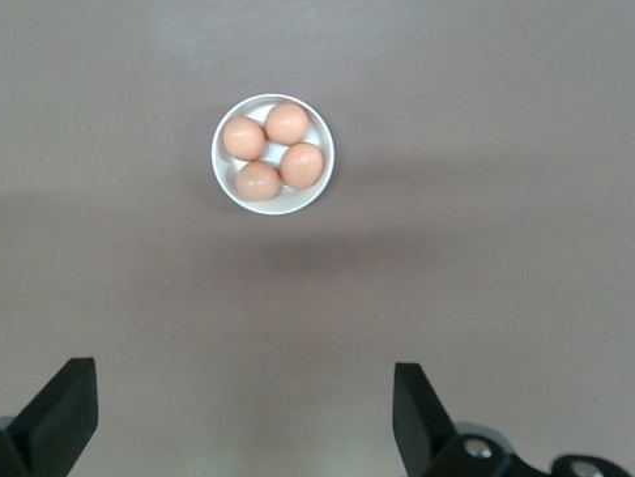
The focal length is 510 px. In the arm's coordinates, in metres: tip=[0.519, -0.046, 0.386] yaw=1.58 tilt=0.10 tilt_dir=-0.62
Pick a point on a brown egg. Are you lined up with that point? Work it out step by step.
Brown egg: pixel (301, 166)
Where the gripper would land: (288, 180)
Gap right in the image ≈ 0.013 m
Gap up in the image ≈ 0.015 m
Image right, in the arm's axes = (cos(yaw), sin(yaw)) = (cos(1.58), sin(1.58)) = (-0.009, 1.000)
Image up, in the arm's axes = (-sin(yaw), cos(yaw)) = (-1.000, -0.009)
Move = gap right × image right + gap up × image up = 0.013 × (-0.009, 1.000) + 0.015 × (-1.000, -0.009) = (-0.015, 0.013) m
Target = tip + move = (0.519, -0.046) + (-0.015, 0.013) = (0.504, -0.033) m
Distance to move = √((-0.015)² + 0.013²) = 0.01985 m
Lined up (within 0.02 m)? 0.01985 < 0.02, so yes
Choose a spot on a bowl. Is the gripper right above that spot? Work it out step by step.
Bowl: pixel (289, 199)
Where the gripper would land: (288, 180)
Gap right in the image ≈ 0.001 m
Gap up in the image ≈ -0.021 m
Image right, in the arm's axes = (cos(yaw), sin(yaw)) = (cos(1.58), sin(1.58)) = (-0.009, 1.000)
Image up, in the arm's axes = (-sin(yaw), cos(yaw)) = (-1.000, -0.009)
Move = gap right × image right + gap up × image up = 0.001 × (-0.009, 1.000) + (-0.021) × (-1.000, -0.009) = (0.021, 0.001) m
Target = tip + move = (0.519, -0.046) + (0.021, 0.001) = (0.540, -0.045) m
Distance to move = √(0.021² + 0.001²) = 0.021 m
Lined up (within 0.02 m)? 0.021 ≥ 0.02, so no
